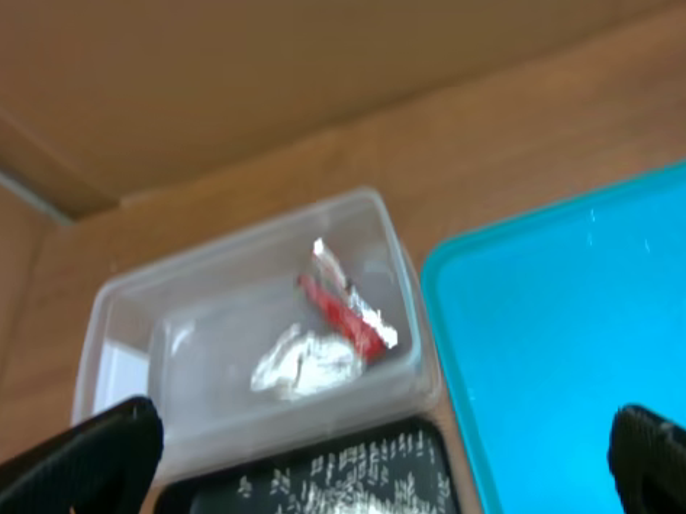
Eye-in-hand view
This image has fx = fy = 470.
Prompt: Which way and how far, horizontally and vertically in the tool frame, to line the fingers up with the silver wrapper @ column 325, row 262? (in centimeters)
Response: 6.2 to the left, 14.3 down

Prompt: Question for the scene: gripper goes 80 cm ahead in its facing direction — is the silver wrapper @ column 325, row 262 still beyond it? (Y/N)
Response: N

